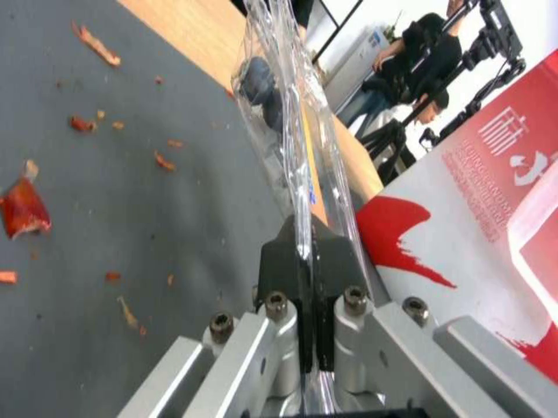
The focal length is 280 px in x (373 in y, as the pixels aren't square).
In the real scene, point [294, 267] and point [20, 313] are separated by 4.2 in, point to point.
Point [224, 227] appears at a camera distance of 8.5 in.
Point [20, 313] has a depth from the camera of 4.3 in.
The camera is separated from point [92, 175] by 6.1 in.
